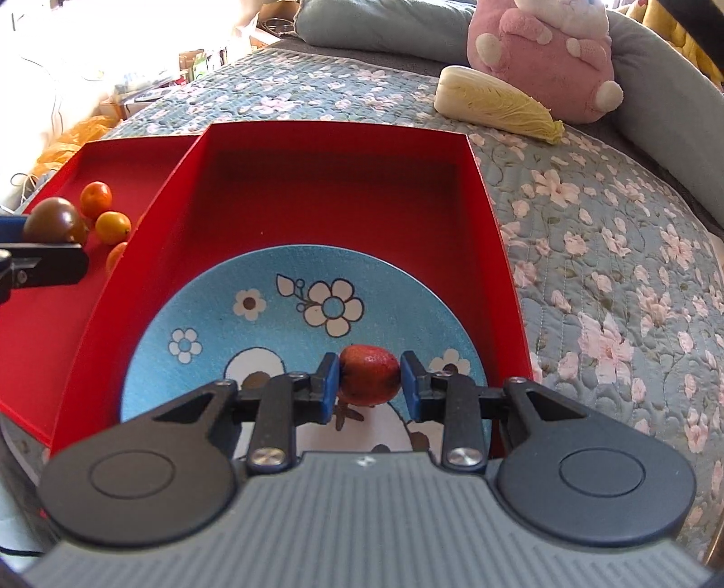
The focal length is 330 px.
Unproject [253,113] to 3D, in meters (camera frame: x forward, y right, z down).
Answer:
(0.418, -0.162, -0.234)

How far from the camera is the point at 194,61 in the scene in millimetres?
1108

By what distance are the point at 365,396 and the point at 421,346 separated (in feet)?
0.25

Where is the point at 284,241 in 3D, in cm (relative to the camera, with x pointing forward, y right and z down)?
(25.9, -6.5, -2.9)

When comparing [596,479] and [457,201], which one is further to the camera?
[457,201]

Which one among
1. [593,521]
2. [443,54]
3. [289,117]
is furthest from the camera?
[443,54]

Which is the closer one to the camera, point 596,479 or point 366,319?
point 596,479

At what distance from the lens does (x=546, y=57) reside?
426mm

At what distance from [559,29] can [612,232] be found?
0.40 meters

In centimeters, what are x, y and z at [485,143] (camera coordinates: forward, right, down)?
(39.7, 15.5, -17.8)

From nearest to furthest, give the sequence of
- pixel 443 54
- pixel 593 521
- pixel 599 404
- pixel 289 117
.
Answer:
pixel 593 521, pixel 599 404, pixel 289 117, pixel 443 54

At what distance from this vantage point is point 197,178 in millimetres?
250

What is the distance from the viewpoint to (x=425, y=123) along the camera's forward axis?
42.2cm

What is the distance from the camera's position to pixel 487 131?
0.43 meters

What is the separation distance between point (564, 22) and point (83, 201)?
0.74 m

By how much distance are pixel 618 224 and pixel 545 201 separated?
11.0 centimetres

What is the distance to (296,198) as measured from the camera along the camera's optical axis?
28.9cm

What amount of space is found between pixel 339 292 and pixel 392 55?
26.12 inches

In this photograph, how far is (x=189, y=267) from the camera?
235 millimetres

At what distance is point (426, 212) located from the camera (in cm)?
28.7

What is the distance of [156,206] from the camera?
19.4 cm

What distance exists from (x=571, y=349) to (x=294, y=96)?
0.49 metres

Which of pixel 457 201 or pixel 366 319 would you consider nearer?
pixel 366 319
